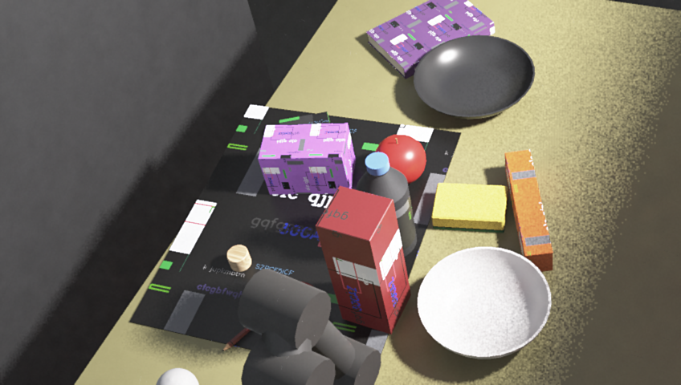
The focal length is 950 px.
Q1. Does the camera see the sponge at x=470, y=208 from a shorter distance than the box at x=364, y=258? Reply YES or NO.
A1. NO

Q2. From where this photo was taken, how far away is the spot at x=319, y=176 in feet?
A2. about 4.6 ft

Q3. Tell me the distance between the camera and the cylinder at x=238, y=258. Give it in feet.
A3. about 4.5 ft

